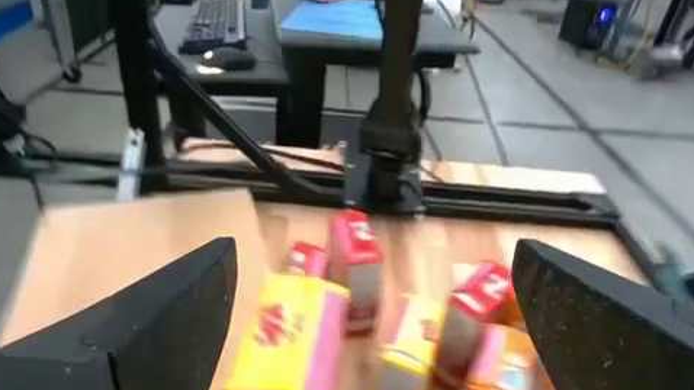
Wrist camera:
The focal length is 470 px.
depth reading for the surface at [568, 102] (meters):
3.82
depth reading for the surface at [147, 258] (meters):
0.41
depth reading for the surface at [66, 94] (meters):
2.86
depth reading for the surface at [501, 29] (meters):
5.07
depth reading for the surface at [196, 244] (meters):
0.43
